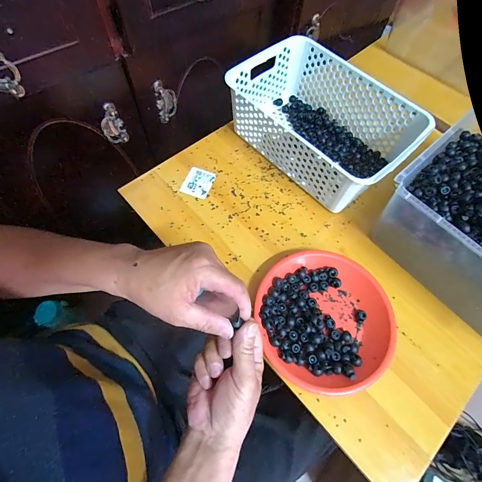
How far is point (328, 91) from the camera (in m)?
0.468
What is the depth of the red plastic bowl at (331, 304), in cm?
41.6
